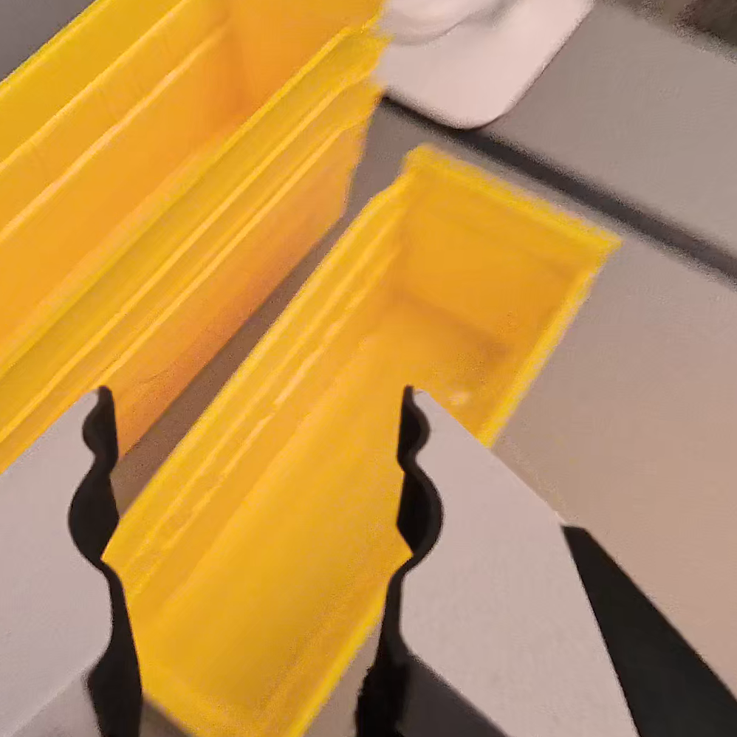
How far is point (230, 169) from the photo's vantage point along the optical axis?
25.7 centimetres

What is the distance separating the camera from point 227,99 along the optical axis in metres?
0.37

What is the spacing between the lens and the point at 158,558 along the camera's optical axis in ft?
0.87

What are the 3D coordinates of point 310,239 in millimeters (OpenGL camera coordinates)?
(-42, 79, -387)

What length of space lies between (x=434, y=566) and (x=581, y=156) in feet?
1.44

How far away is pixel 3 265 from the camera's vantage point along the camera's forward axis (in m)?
0.28

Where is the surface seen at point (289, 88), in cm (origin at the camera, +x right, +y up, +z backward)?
(-3.7, 11.5, -26.2)

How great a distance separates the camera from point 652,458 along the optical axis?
1.225 ft

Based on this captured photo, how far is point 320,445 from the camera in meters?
0.35

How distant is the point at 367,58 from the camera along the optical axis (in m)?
0.31

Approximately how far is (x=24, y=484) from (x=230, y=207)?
0.20 metres

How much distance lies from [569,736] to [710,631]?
32.7 centimetres

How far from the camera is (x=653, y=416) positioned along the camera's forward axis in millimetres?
385

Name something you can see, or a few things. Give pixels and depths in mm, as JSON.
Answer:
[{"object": "smaller bin", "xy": [331, 497], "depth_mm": 341}, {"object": "larger bin", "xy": [47, 221], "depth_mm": 298}, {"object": "grey worktop", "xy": [707, 535], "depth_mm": 356}]
